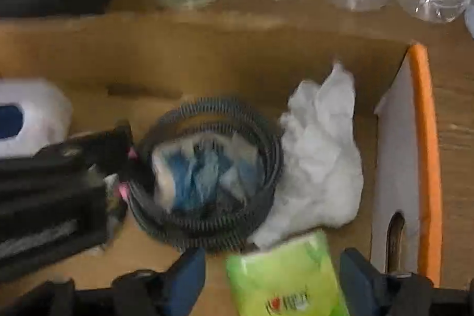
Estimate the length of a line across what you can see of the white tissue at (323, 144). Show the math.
True size ≈ 8.6 cm
Endpoints: (302, 231), (343, 69)
Size in pixels = √((343 - 302)² + (231 - 69)²) = 167 px
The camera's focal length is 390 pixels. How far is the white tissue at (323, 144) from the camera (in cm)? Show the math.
Depth = focal length × true size / size in pixels = 390 × 8.6 / 167 = 20.1 cm
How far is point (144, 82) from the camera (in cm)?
23.3
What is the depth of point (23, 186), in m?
0.082
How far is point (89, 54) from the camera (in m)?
0.215
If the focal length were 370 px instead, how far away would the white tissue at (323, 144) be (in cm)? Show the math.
Depth = focal length × true size / size in pixels = 370 × 8.6 / 167 = 19.1 cm
